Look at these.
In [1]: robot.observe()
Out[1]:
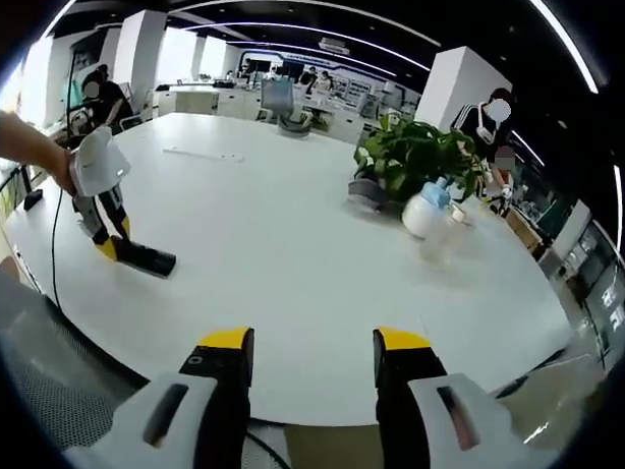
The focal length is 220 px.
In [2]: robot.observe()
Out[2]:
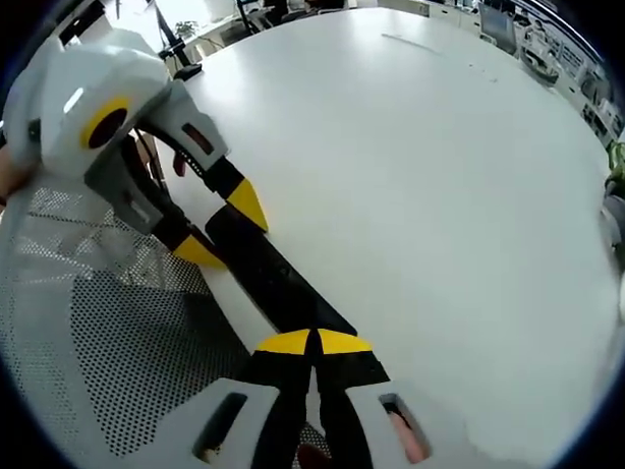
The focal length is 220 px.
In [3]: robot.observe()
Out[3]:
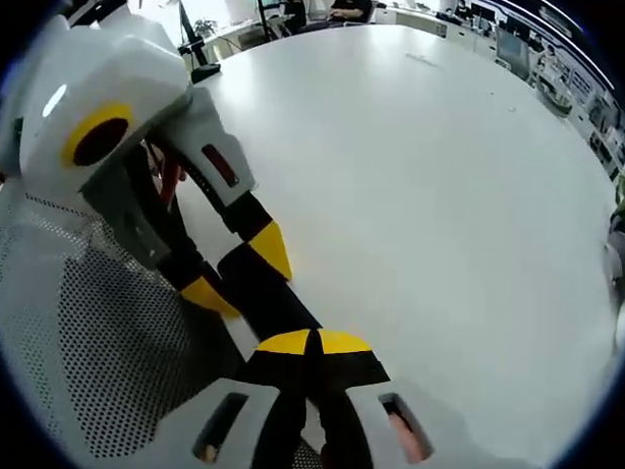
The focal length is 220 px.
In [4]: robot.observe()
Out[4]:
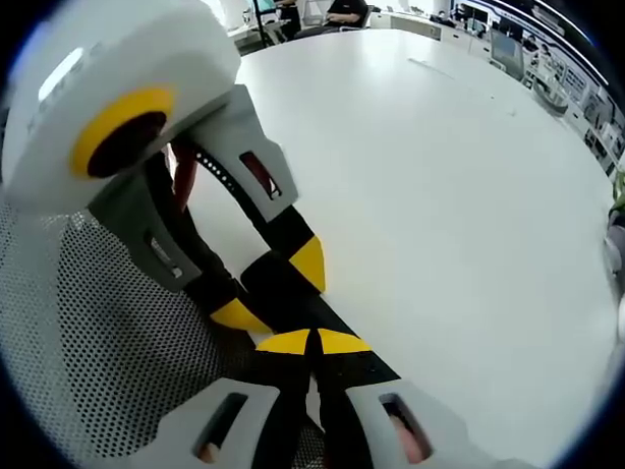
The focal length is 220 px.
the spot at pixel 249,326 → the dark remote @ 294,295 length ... 4.1 centimeters
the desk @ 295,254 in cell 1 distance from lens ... 36.4 centimeters
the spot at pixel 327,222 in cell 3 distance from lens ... 18.0 centimeters
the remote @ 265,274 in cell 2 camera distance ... 15.7 centimeters
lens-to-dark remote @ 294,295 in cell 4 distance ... 15.2 centimeters
